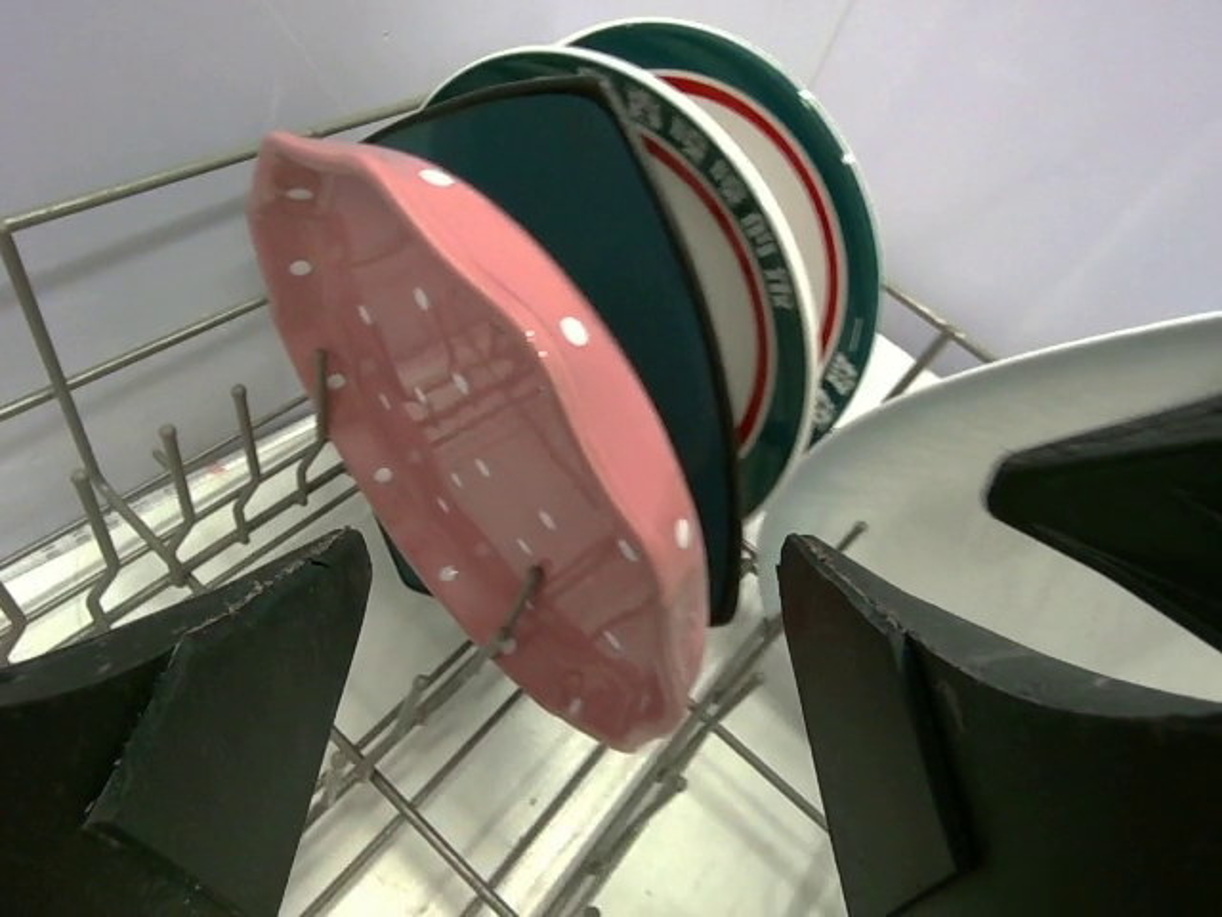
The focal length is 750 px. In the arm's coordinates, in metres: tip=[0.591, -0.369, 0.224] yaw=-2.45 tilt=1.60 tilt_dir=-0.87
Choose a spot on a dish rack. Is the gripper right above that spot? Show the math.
Dish rack: pixel (461, 803)
Going straight down, the gripper lands at: (451, 820)
Error right in the picture ≈ 0.003 m
Error up in the picture ≈ 0.007 m
Picture right, in the arm's axes = (cos(yaw), sin(yaw)) = (cos(-2.45), sin(-2.45)) = (-0.770, -0.638)
Picture up, in the arm's axes = (-sin(yaw), cos(yaw)) = (0.638, -0.770)
Move = error right × picture right + error up × picture up = 0.003 × (-0.770, -0.638) + 0.007 × (0.638, -0.770) = (0.002, -0.007) m
Goal = tip + move = (0.591, -0.369) + (0.002, -0.007) = (0.593, -0.376) m
Length of the move = √(0.002² + (-0.007)²) = 0.007 m
Lined up (within 0.02 m)? 0.007 < 0.02, so yes
